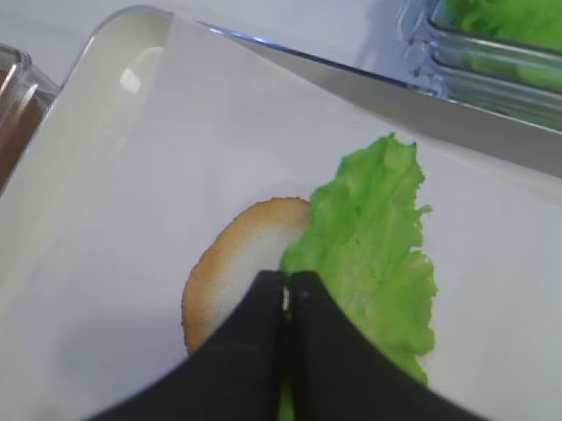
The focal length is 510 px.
<question>quick q: the point at (x=487, y=215) farther from cam than the point at (x=304, y=95)? Answer yes or no.</question>
<answer>No.</answer>
<question>What's the depth of the point at (x=471, y=195) in this frame in cm? A rough figure will do.</question>
<answer>22</answer>
<question>What distance separates the point at (x=148, y=176) from the camera in cm? A rough figure will do.</question>
<answer>28</answer>
